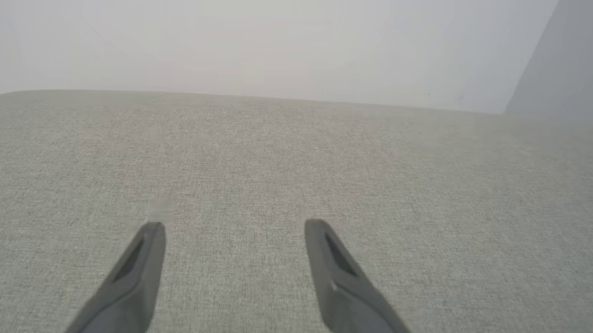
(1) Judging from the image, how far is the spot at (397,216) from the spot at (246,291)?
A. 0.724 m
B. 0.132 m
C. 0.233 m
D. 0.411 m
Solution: B
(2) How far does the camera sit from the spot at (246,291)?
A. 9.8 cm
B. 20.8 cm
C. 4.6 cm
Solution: B
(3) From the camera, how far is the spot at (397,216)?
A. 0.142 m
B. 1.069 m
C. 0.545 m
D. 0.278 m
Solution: D
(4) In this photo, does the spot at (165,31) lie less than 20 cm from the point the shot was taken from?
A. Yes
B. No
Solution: B
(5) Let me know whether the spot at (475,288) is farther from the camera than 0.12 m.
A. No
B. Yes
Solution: B
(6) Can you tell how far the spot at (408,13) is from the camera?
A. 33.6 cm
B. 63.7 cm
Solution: B
